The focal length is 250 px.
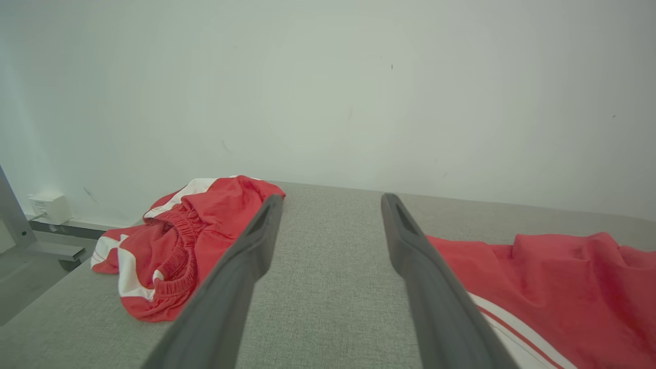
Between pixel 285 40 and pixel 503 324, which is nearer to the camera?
pixel 503 324

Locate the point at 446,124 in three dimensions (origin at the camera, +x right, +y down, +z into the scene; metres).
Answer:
(0.282, -0.171, 0.595)

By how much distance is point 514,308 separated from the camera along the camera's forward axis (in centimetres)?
21.2

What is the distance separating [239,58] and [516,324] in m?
0.67

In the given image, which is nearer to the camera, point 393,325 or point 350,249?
point 393,325

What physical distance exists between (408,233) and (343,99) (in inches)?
21.97

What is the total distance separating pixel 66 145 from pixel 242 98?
1.780 feet

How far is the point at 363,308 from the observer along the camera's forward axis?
0.24m

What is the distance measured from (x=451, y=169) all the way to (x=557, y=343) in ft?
1.62

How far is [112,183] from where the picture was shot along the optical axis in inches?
27.21

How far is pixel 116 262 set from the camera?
10.47 inches

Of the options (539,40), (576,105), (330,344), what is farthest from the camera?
(576,105)

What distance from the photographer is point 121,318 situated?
0.22 meters

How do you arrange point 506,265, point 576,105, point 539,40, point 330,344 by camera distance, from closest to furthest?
1. point 330,344
2. point 506,265
3. point 539,40
4. point 576,105

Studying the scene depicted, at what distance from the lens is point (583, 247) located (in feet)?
0.84

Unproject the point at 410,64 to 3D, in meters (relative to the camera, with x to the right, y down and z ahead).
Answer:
(0.181, -0.294, 0.551)

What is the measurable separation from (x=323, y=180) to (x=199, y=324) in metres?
0.61

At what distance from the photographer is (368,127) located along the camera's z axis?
0.60 meters

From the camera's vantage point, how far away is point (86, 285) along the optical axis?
25.4 cm

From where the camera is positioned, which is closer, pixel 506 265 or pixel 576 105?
pixel 506 265

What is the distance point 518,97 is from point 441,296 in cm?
69.9

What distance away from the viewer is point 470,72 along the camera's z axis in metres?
0.55

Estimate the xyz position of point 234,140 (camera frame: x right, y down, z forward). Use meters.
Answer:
(-0.244, -0.141, 0.630)
